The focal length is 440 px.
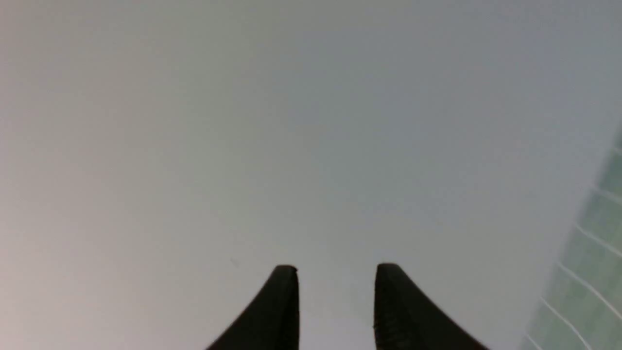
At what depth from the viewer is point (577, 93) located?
49.0 centimetres

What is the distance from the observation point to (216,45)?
15.59 inches

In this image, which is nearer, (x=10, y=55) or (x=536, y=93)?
(x=10, y=55)

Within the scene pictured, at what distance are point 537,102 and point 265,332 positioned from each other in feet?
1.582

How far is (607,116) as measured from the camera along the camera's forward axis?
19.82 inches

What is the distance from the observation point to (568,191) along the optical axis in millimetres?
519

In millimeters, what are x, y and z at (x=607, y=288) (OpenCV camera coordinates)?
(297, 110, 457)

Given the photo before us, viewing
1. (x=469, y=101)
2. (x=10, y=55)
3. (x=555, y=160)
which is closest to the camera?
(x=10, y=55)

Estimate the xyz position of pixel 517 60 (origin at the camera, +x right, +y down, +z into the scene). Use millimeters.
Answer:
(206, -128, 462)

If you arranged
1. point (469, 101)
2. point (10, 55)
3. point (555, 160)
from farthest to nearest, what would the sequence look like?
point (555, 160) → point (469, 101) → point (10, 55)

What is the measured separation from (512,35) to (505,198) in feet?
0.580

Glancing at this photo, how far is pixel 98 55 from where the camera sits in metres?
0.390

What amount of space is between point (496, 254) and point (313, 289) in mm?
222

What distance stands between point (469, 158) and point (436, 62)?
0.110 metres

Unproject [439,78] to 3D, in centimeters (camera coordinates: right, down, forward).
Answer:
(11.9, -10.5, 44.0)

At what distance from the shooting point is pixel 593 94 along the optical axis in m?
0.494

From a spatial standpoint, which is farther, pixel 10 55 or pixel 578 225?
pixel 578 225

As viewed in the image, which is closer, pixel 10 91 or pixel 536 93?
pixel 10 91

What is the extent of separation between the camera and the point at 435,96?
445 mm

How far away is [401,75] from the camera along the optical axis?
432 mm

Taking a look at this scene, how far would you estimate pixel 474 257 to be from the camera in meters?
0.519

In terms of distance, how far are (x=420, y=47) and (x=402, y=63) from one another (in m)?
0.023

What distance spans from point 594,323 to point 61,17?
58.6 centimetres
